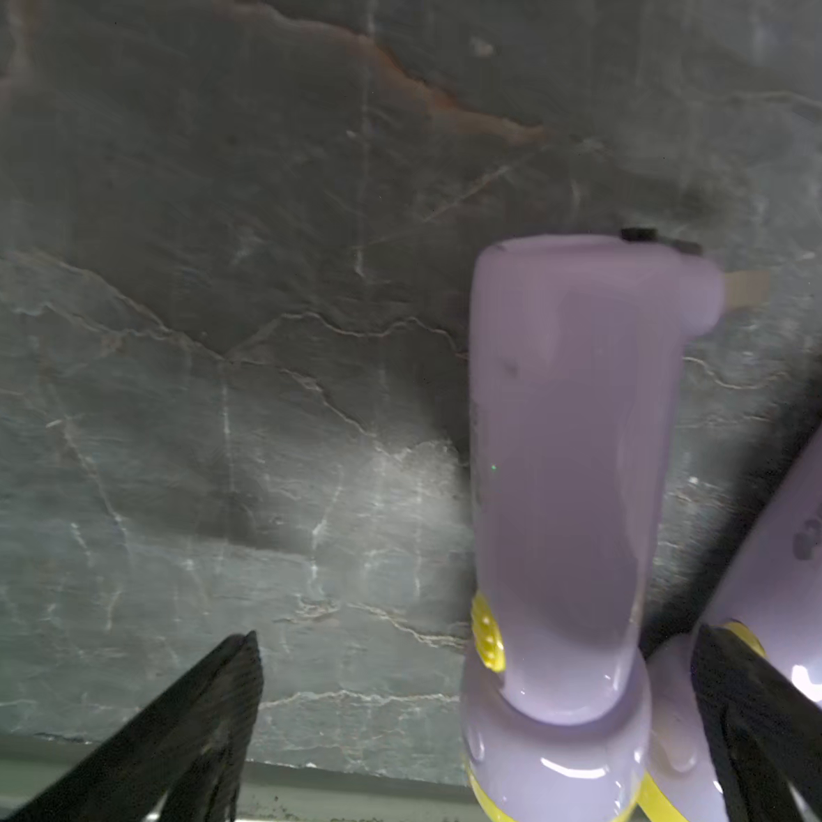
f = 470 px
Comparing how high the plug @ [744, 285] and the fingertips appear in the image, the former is higher.
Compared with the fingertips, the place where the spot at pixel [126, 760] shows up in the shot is lower.
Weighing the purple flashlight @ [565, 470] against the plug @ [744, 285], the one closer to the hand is the purple flashlight.
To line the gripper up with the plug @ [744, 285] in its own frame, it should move 2.3 inches to the right and 2.4 inches up.
